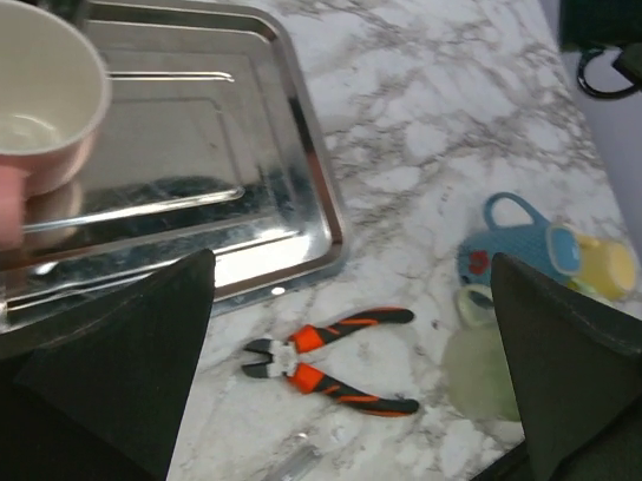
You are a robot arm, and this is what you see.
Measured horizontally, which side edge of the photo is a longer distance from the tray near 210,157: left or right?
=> Right.
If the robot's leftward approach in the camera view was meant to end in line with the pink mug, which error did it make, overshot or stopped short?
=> Stopped short.
